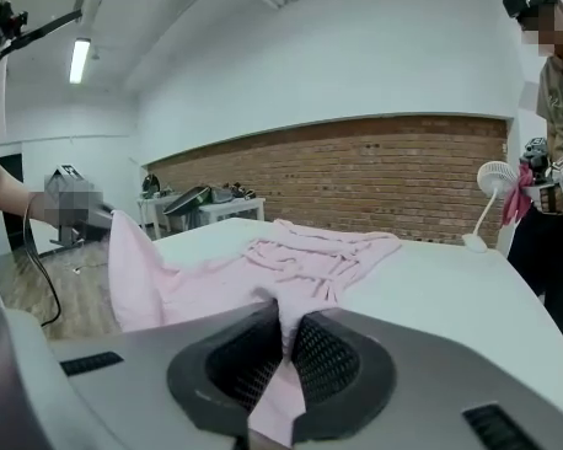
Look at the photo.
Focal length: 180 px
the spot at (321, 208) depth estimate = 1.71m
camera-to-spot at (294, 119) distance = 1.49m
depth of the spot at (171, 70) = 2.20m
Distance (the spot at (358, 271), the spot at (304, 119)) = 1.45m
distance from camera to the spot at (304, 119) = 1.44m
